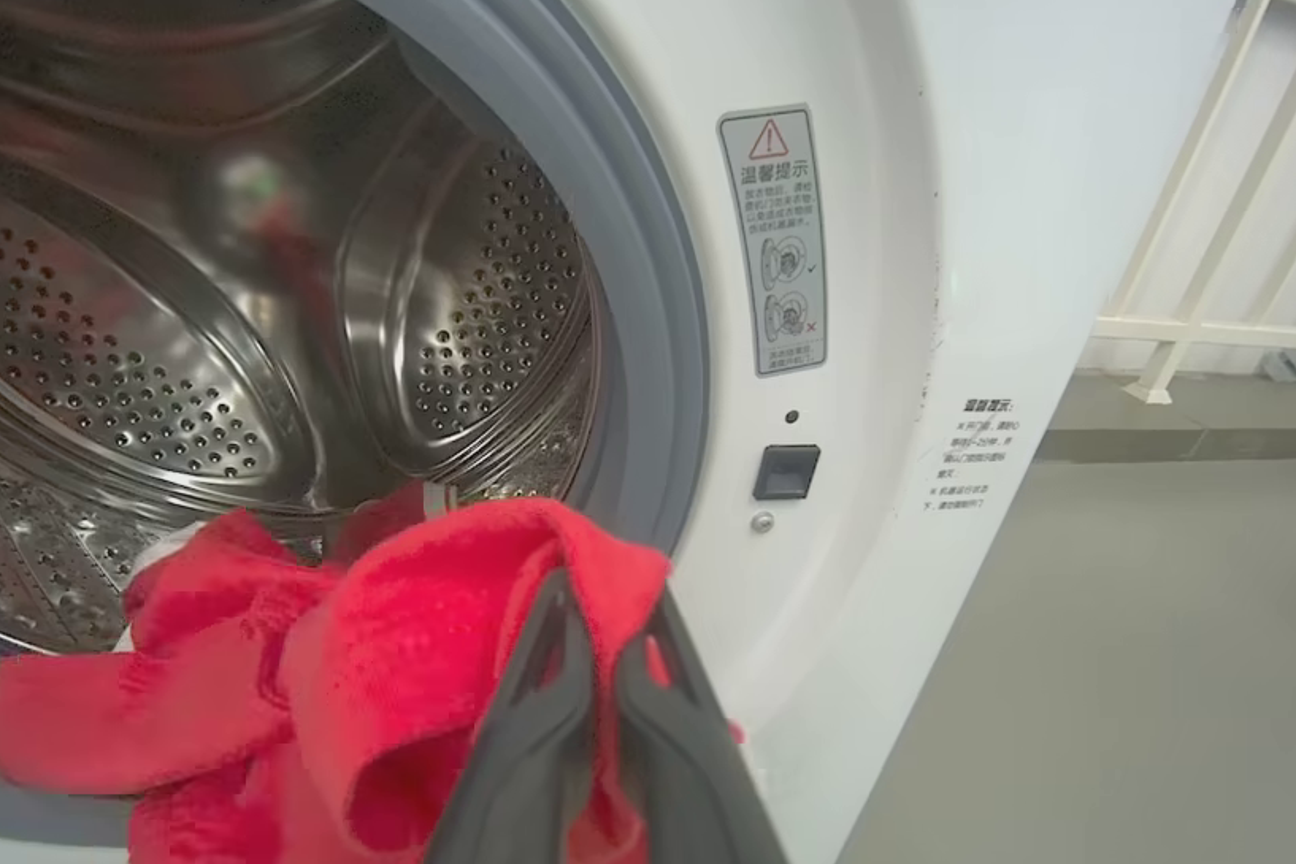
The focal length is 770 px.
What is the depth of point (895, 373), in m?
0.260
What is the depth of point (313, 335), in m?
0.561
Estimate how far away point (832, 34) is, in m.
0.199
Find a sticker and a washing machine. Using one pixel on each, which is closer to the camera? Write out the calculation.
Sticker: at (766, 138), depth: about 21.4 cm
Washing machine: at (138, 221), depth: about 49.7 cm
Compare the depths: 21.4 < 49.7
Closer to the camera: sticker
